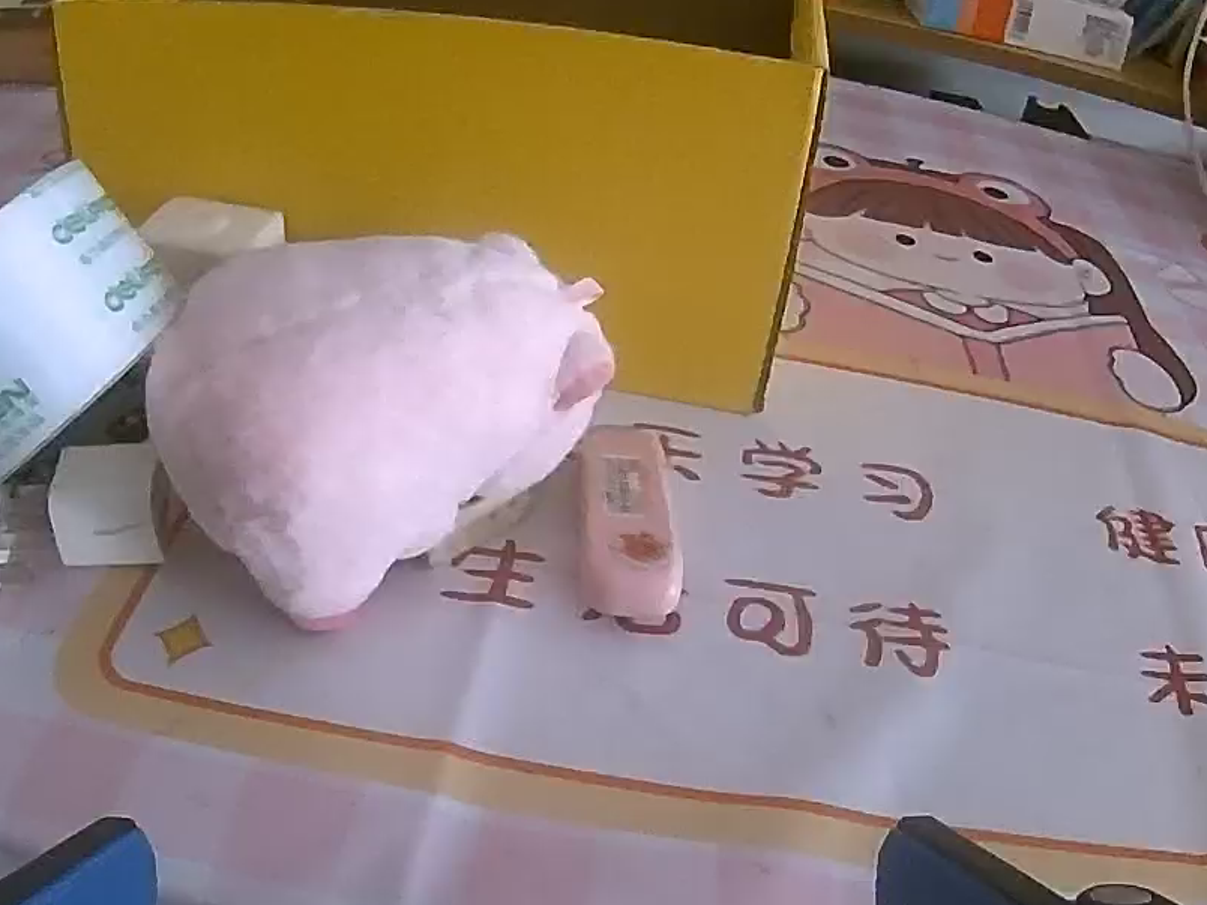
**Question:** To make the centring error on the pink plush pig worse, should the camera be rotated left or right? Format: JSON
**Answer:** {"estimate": "right"}

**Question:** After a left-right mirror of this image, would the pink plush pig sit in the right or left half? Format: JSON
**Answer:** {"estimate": "right"}

